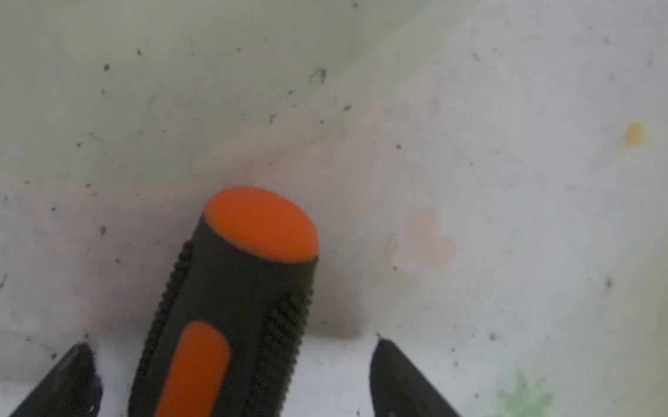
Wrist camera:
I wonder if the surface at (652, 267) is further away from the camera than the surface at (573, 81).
Yes
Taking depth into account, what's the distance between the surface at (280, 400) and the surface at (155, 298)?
36 mm
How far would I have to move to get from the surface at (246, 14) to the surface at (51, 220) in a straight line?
62 mm
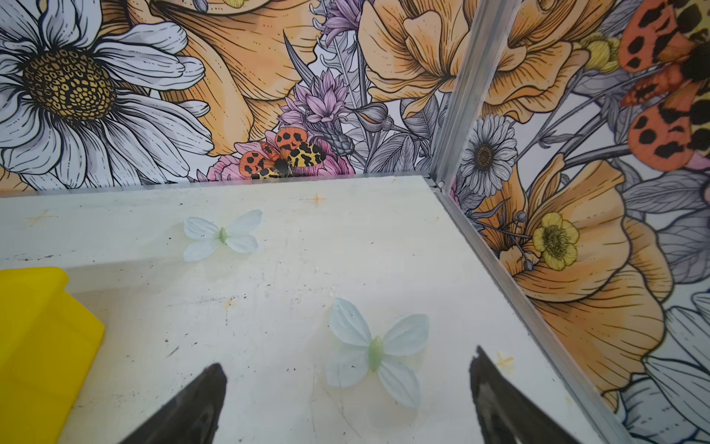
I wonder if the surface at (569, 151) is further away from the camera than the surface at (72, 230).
No
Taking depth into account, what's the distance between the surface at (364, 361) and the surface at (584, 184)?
294 mm
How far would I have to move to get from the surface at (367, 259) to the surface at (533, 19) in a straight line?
352 mm
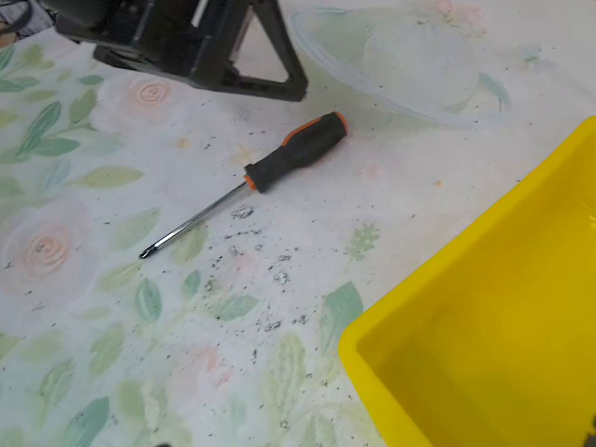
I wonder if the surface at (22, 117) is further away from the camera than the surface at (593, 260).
Yes
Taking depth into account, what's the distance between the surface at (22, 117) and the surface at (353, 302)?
389 mm
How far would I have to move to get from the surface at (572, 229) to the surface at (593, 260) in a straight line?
28 mm
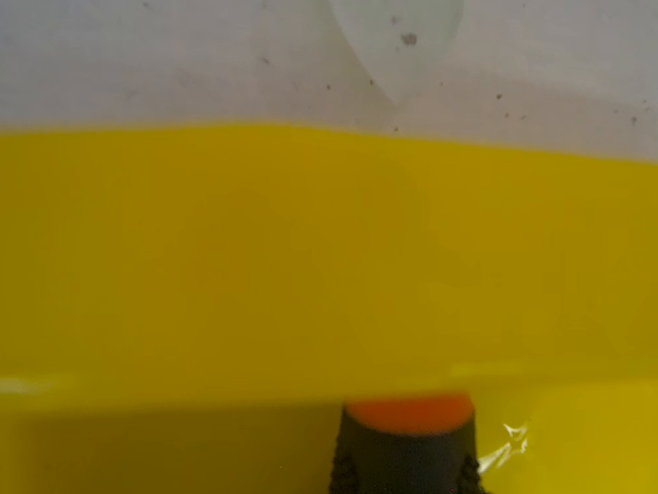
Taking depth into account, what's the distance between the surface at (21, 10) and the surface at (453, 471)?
112 mm
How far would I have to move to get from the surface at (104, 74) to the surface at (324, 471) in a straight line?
89 mm
